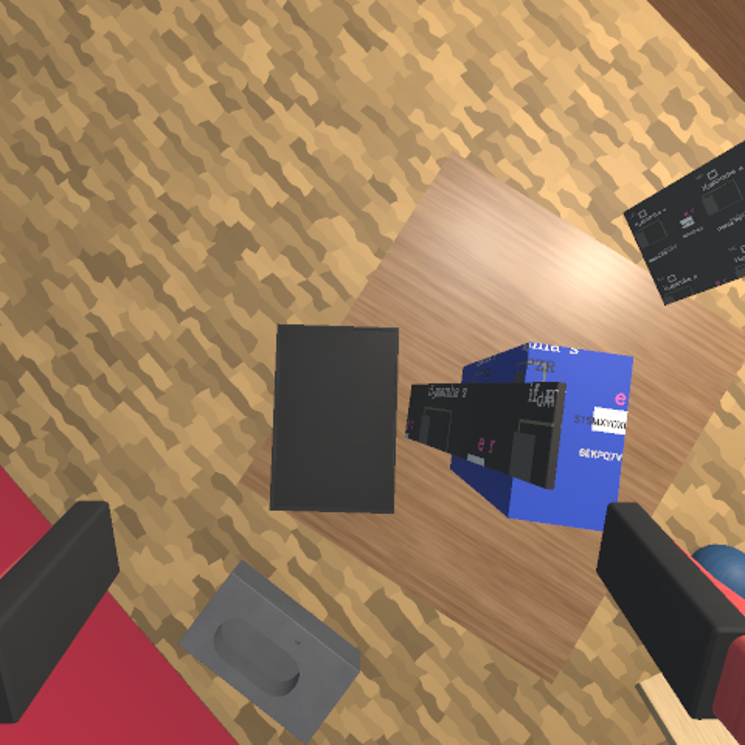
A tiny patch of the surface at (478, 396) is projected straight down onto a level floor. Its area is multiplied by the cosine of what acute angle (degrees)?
about 78°
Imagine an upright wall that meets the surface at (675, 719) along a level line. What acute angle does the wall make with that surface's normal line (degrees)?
about 37°
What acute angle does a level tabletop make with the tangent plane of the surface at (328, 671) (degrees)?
about 0°
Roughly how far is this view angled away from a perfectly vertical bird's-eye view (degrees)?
about 3°
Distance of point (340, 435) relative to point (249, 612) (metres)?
about 0.178m
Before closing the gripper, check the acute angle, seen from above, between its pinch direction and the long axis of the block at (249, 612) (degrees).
about 37°
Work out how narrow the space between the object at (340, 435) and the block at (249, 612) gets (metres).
about 0.058m
